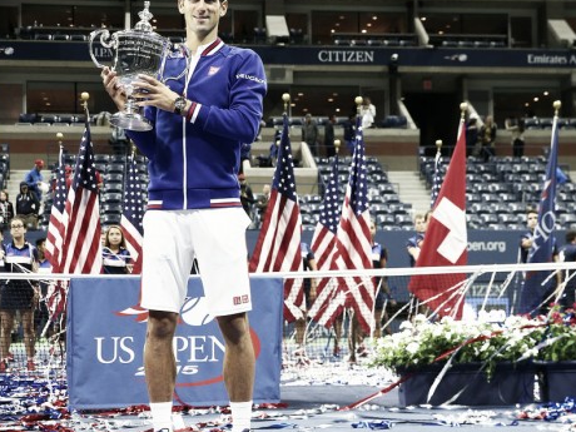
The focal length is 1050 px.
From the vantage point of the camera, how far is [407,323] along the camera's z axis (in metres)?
8.21

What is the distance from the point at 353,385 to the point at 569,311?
9.00 ft

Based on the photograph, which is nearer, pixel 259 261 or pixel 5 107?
pixel 259 261

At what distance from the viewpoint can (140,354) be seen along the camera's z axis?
320 inches

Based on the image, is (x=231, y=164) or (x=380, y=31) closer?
(x=231, y=164)

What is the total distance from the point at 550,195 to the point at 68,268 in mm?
5702

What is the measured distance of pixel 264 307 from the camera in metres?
8.18

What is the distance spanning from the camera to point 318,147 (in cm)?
3047

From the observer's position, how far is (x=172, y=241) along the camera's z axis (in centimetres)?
490

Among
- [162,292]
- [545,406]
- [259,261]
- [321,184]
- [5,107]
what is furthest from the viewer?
[5,107]

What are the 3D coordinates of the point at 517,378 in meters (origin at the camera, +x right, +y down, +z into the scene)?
(1.79, 1.27, 8.13)

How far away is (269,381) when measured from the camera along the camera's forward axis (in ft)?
26.5

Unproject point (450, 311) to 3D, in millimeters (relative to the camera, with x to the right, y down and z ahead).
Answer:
(1619, 950, 10455)

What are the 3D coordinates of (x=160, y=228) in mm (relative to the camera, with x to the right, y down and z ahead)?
(-588, 58, 4901)

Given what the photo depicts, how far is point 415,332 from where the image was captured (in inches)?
326

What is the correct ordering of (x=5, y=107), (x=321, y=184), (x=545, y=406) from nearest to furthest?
(x=545, y=406) → (x=321, y=184) → (x=5, y=107)

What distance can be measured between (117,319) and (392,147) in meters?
25.5

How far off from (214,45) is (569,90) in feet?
113

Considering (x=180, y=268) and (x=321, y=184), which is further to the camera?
(x=321, y=184)

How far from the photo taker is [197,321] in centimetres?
823

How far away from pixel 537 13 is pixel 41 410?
34434mm

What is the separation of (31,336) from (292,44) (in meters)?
26.5

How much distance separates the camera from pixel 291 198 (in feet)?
44.3
